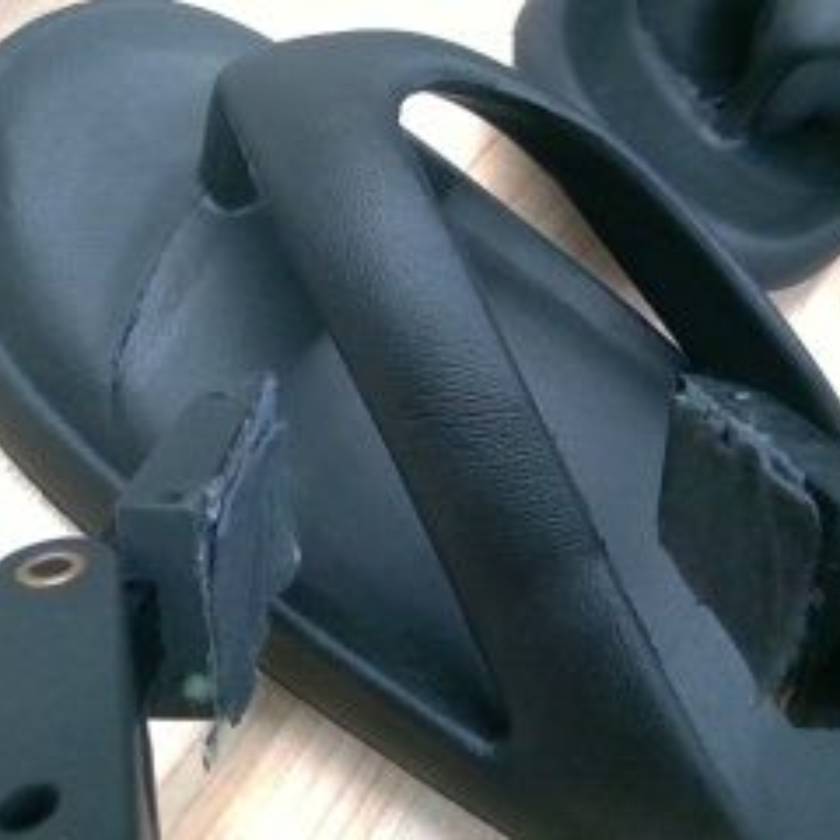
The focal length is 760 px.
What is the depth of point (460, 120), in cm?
21.4
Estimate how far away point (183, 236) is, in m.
0.160
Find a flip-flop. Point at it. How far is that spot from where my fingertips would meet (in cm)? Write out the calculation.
Where the fingertips would meet: at (464, 470), depth: about 11.4 cm
Flip-flop: at (190, 225), depth: about 16.1 cm
Forward = object depth - fingertip depth = 16.1 - 11.4 = 4.7 cm
Right of the fingertips: about -5.4 cm
Down from the fingertips: about -4.9 cm
Distance = sqrt(forward^2 + right^2 + down^2) = sqrt(4.7^2 + (-5.4)^2 + (-4.9)^2) = 8.7 cm
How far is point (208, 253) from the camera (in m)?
0.160
